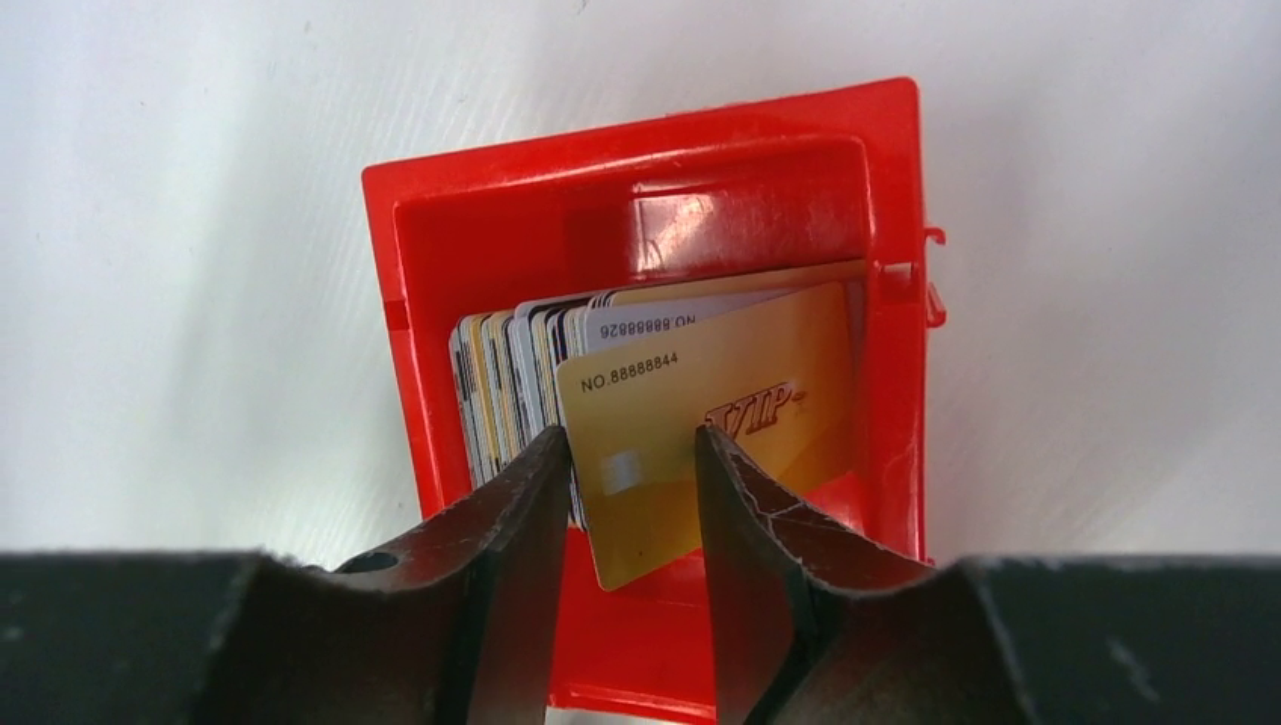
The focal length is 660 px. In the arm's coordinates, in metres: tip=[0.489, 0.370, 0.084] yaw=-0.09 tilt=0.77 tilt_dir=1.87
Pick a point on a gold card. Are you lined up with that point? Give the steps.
Gold card: pixel (750, 370)
Spot straight below the gripper: (630, 438)
Gap right in the picture ≈ 0.025 m
Gap up in the picture ≈ 0.015 m
Picture right, in the arm's axes = (cos(yaw), sin(yaw)) = (cos(-0.09), sin(-0.09)) = (0.996, -0.090)
Picture up, in the arm's axes = (-sin(yaw), cos(yaw)) = (0.090, 0.996)
Move = gap right × picture right + gap up × picture up = 0.025 × (0.996, -0.090) + 0.015 × (0.090, 0.996) = (0.026, 0.013) m
Goal = tip + move = (0.489, 0.370) + (0.026, 0.013) = (0.515, 0.383) m
Distance to move = √(0.026² + 0.013²) = 0.029 m
Lined up (within 0.02 m)? 0.029 ≥ 0.02, so no
